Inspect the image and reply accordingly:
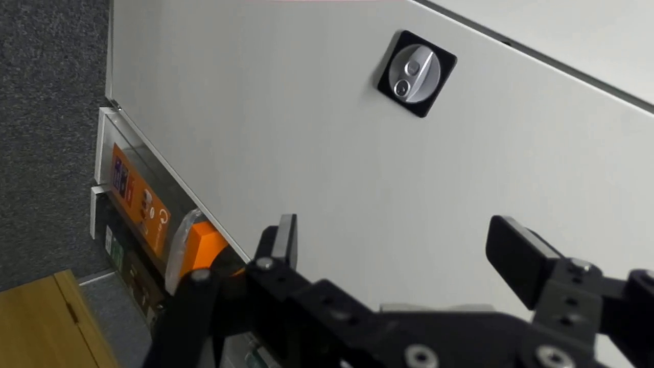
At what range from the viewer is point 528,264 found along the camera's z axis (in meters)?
0.130

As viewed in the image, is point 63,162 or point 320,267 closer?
point 320,267

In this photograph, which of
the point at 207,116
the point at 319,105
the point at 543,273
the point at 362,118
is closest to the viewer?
the point at 543,273

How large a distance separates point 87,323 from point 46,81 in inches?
38.50

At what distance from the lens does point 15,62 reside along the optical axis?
39.81 inches

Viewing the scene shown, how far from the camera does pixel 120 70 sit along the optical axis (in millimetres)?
1106

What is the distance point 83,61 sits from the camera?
1.125 meters

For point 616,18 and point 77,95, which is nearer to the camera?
point 616,18

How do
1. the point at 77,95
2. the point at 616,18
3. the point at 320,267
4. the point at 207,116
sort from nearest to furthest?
the point at 616,18
the point at 320,267
the point at 207,116
the point at 77,95

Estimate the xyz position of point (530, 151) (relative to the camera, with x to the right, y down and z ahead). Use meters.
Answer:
(0.248, -0.038, 0.417)

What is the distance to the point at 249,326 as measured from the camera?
116 mm

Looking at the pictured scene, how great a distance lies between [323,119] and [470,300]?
36.6 cm

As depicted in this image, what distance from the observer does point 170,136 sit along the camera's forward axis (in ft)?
3.198

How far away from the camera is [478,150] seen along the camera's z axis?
0.453 m

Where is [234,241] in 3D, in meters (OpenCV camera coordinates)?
(-0.215, 0.143, 0.865)

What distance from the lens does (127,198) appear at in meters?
1.216

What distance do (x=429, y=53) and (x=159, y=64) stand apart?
0.766 m

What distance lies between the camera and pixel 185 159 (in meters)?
0.943

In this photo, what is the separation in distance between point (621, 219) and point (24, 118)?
1.485 meters

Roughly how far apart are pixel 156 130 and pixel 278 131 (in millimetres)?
522

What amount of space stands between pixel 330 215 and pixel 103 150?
1.072 metres

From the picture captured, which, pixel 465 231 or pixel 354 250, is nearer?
pixel 465 231

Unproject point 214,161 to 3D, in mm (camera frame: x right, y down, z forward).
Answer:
(-263, -54, 855)
